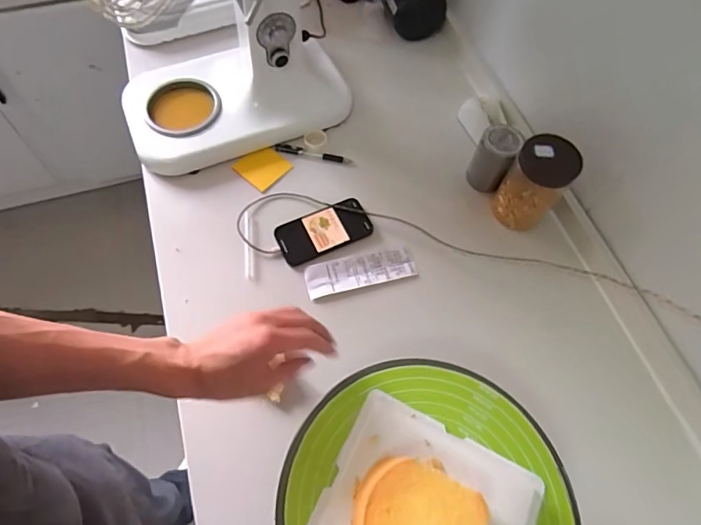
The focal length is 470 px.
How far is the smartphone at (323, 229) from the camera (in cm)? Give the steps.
Edge pixels: (279, 250), (367, 213)
Real size parallel to the image plane ≈ 15.2 cm
Apparent size = √((367 − 279)² + (250 − 213)²) = 95 px
Depth = focal length × real size / apparent size = 470 × 15.2 / 95 = 75.2 cm
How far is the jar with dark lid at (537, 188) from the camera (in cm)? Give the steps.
Edge pixels: (564, 137), (504, 227)
Real size parallel to the image plane ≈ 16.4 cm
Apparent size = √((564 − 504)² + (227 − 137)²) = 108 px
Depth = focal length × real size / apparent size = 470 × 16.4 / 108 = 71.4 cm
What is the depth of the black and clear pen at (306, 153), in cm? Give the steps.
Edge pixels: (274, 146), (351, 164)
Real size parallel to the image plane ≈ 13.9 cm
Apparent size = √((351 − 274)² + (164 − 146)²) = 79 px
Depth = focal length × real size / apparent size = 470 × 13.9 / 79 = 82.7 cm
